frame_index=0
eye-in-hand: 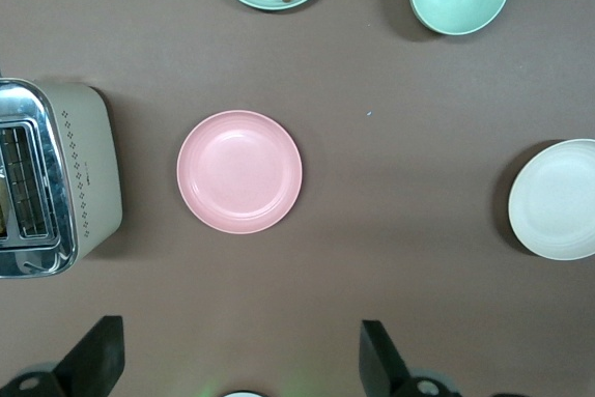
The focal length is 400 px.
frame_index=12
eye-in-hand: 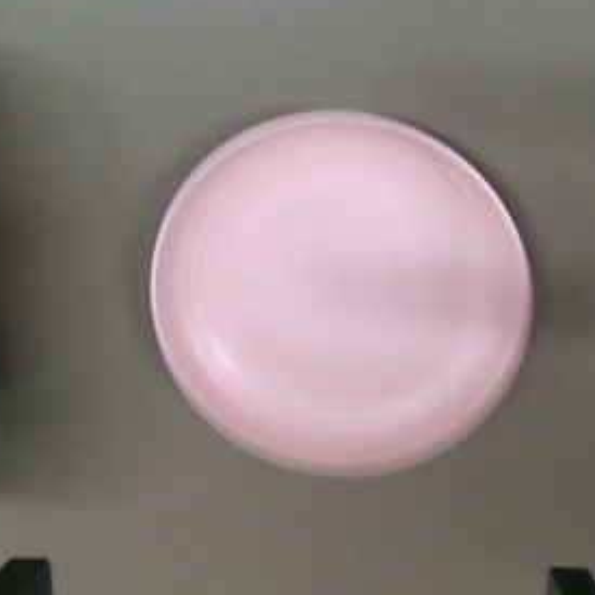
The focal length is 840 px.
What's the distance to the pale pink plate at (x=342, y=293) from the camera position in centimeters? Its depth is about 46.0 cm.
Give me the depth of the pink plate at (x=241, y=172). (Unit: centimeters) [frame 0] I'd estimate 65.8 cm.
